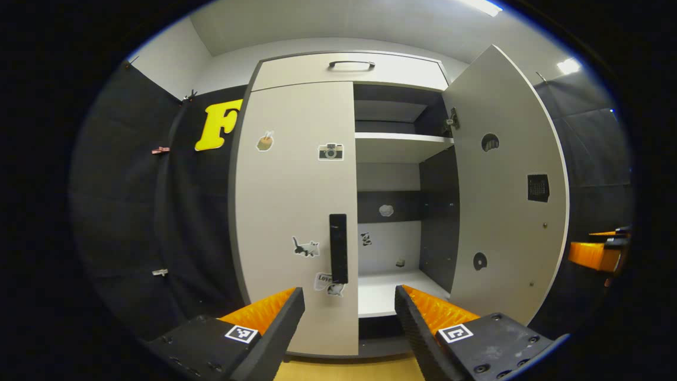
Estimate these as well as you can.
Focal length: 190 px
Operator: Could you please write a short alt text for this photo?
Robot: A gripper faces a sticker-decorated cabinet with its right door standing ajar.
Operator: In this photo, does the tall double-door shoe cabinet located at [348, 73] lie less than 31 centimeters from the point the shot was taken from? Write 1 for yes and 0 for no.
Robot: 0
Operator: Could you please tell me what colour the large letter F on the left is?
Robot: The large letter F is yellow.
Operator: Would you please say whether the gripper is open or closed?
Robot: The gripper is open.
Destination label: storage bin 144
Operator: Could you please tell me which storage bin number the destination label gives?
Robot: The destination label gives storage bin 144.
